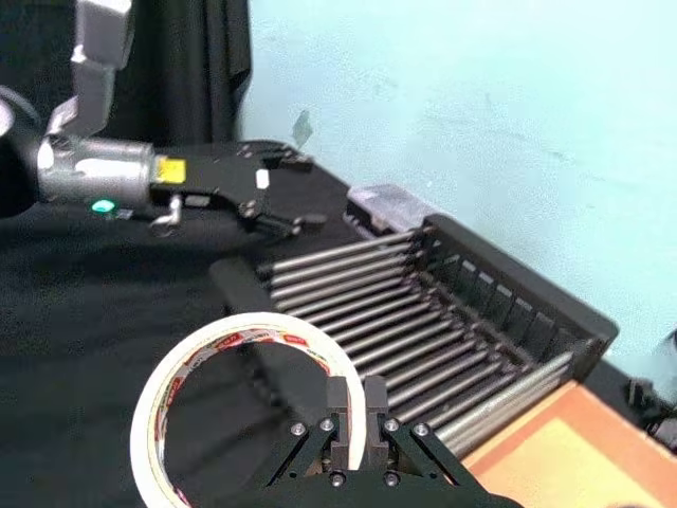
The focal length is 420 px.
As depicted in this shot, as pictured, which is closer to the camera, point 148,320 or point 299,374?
point 299,374

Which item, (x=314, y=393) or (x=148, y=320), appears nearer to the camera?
(x=314, y=393)

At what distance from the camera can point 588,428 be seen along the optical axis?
34.4 cm

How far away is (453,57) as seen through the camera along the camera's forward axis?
1.724 ft

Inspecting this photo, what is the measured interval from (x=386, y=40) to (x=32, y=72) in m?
0.759

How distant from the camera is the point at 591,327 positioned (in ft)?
1.107

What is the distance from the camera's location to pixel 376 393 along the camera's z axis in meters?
0.166

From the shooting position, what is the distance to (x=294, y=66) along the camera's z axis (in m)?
0.844

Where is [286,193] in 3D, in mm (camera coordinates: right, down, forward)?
(-90, -110, 682)

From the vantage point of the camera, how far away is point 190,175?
0.360 meters

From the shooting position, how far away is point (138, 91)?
3.054 feet

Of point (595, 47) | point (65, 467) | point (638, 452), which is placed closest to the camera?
point (65, 467)

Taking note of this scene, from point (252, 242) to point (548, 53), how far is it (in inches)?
15.68

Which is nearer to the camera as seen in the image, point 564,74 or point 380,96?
point 564,74

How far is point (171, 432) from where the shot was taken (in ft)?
1.002

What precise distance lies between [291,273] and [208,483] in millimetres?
181

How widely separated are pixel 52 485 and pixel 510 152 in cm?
51.8

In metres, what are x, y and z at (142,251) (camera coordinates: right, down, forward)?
(-0.235, -0.011, 0.490)

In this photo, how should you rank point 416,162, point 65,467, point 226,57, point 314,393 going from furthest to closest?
point 226,57 → point 416,162 → point 65,467 → point 314,393

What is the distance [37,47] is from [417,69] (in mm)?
792

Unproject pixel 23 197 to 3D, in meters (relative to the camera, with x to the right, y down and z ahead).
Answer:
(-0.251, -0.050, 0.326)

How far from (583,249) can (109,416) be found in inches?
18.33

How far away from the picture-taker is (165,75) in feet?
3.071
